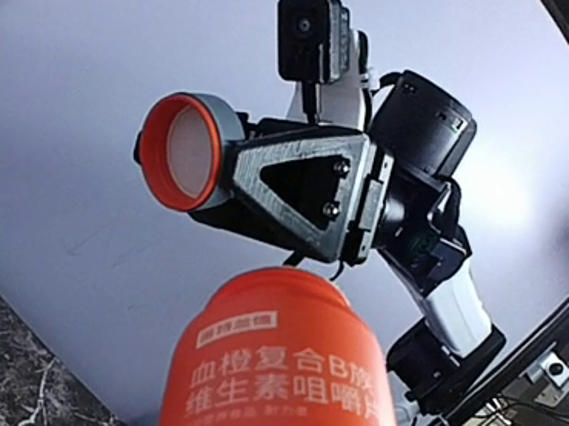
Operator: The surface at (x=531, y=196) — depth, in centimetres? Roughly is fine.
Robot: 82
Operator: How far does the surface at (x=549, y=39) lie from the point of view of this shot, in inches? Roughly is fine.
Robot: 31
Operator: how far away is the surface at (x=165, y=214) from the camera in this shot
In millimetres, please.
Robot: 742
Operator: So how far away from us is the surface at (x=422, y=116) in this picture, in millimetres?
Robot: 333
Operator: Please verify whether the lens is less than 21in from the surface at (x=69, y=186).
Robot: no
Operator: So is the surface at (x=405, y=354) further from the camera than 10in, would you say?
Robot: yes
